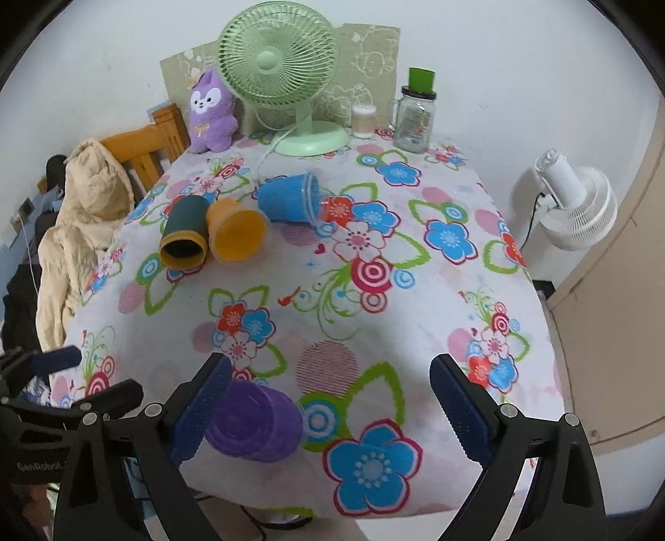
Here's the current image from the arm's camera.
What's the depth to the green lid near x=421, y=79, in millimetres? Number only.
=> 348
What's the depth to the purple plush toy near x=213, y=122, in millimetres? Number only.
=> 461
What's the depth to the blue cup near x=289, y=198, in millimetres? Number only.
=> 301
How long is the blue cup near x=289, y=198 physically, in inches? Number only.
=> 3.5
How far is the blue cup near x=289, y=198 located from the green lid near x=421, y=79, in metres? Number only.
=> 0.363
